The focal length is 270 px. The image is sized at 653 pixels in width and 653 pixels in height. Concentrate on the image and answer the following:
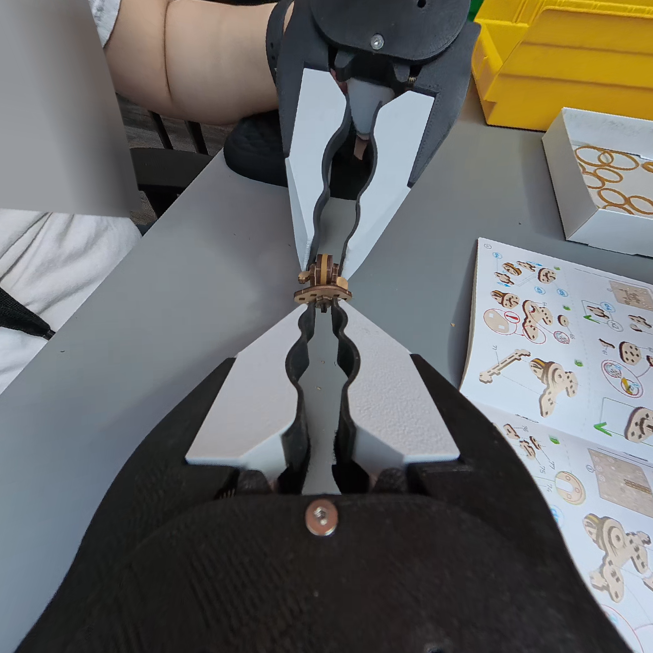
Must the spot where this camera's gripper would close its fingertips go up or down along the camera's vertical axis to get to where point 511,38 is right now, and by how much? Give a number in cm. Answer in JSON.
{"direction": "up", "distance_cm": 41.1}

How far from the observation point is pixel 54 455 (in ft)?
0.49

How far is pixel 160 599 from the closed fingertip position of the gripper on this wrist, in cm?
12.7

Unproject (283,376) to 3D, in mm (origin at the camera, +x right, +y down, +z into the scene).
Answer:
(-14, 16, 87)

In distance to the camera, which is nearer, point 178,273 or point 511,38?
point 178,273

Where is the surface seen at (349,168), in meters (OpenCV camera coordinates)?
(0.022, -0.151, 0.263)

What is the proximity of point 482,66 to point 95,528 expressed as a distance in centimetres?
52.0

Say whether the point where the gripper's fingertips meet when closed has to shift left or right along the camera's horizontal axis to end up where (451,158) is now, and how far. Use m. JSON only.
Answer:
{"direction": "right", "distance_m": 0.143}

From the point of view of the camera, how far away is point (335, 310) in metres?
0.12

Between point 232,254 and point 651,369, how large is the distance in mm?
301

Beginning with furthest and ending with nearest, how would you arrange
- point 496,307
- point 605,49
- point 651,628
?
point 605,49 → point 496,307 → point 651,628

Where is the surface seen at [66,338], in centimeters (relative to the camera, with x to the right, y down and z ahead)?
(-17.3, 0.8, 18.2)

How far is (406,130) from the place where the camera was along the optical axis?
137 millimetres

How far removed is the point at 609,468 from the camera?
0.493ft

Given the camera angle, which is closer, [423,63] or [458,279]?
[423,63]

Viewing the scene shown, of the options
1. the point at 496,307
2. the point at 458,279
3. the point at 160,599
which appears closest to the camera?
the point at 160,599

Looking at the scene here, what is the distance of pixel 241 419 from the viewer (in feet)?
0.24

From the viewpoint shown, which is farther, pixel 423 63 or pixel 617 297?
pixel 617 297

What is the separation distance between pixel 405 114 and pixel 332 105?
0.04m

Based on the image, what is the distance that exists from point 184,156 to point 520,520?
594mm

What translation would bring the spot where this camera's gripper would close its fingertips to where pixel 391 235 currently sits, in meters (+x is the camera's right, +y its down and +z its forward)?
(0.060, -0.067, 0.090)

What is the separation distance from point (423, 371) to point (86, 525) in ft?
0.58

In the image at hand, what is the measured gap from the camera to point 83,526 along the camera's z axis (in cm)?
13.3

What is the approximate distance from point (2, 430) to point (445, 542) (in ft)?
0.75

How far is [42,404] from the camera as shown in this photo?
161 millimetres

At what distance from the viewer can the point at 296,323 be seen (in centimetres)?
11.4

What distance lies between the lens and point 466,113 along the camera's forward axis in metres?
0.36
